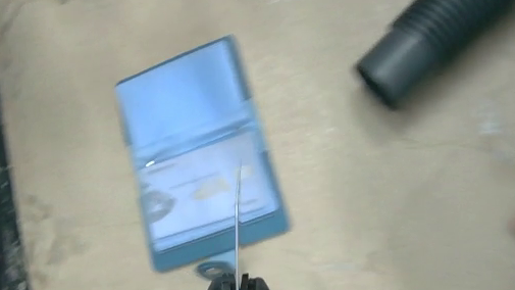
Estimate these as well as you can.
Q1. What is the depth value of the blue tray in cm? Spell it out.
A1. thirty-three centimetres

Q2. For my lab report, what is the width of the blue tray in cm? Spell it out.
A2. ten centimetres

